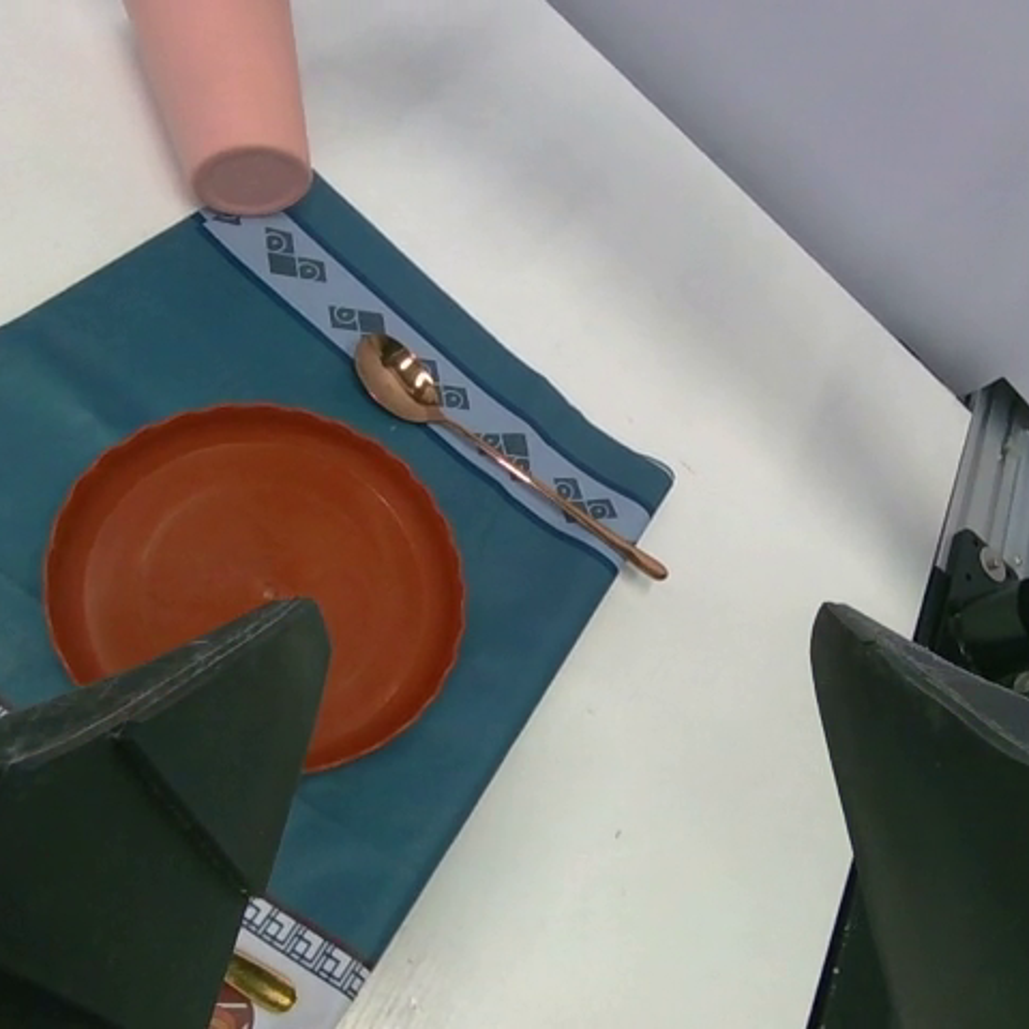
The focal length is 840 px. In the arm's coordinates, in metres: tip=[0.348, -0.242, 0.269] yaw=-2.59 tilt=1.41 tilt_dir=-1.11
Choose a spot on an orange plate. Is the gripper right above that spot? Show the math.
Orange plate: pixel (221, 513)
Going straight down, the gripper lands at: (277, 817)
Gap right in the picture ~ -0.050 m
Gap up in the picture ~ 0.128 m
Picture right, in the arm's axes = (cos(yaw), sin(yaw)) = (cos(-2.59), sin(-2.59)) = (-0.852, -0.524)
Picture up, in the arm's axes = (-sin(yaw), cos(yaw)) = (0.524, -0.852)
Move = gap right * picture right + gap up * picture up = -0.050 * (-0.852, -0.524) + 0.128 * (0.524, -0.852) = (0.110, -0.083) m
Target = tip + move = (0.348, -0.242) + (0.110, -0.083) = (0.458, -0.325) m
Length of the move = sqrt(0.110**2 + (-0.083)**2) = 0.138 m
Lined up (within 0.02 m)? 0.138 >= 0.02, so no
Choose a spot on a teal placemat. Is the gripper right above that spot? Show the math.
Teal placemat: pixel (230, 309)
Going straight down, the gripper lands at: (277, 817)
Gap right in the picture ~ -0.071 m
Gap up in the picture ~ 0.243 m
Picture right, in the arm's axes = (cos(yaw), sin(yaw)) = (cos(-2.59), sin(-2.59)) = (-0.852, -0.524)
Picture up, in the arm's axes = (-sin(yaw), cos(yaw)) = (0.524, -0.852)
Move = gap right * picture right + gap up * picture up = -0.071 * (-0.852, -0.524) + 0.243 * (0.524, -0.852) = (0.188, -0.170) m
Target = tip + move = (0.348, -0.242) + (0.188, -0.170) = (0.536, -0.412) m
Length of the move = sqrt(0.188**2 + (-0.170)**2) = 0.253 m
Lined up (within 0.02 m)? 0.253 >= 0.02, so no
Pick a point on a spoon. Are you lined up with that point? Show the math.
Spoon: pixel (397, 380)
Going straight down, the gripper lands at: (277, 817)
Gap right in the picture ~ 0.016 m
Gap up in the picture ~ 0.221 m
Picture right, in the arm's axes = (cos(yaw), sin(yaw)) = (cos(-2.59), sin(-2.59)) = (-0.852, -0.524)
Picture up, in the arm's axes = (-sin(yaw), cos(yaw)) = (0.524, -0.852)
Move = gap right * picture right + gap up * picture up = 0.016 * (-0.852, -0.524) + 0.221 * (0.524, -0.852) = (0.102, -0.197) m
Target = tip + move = (0.348, -0.242) + (0.102, -0.197) = (0.450, -0.439) m
Length of the move = sqrt(0.102**2 + (-0.197)**2) = 0.222 m
Lined up (within 0.02 m)? 0.222 >= 0.02, so no
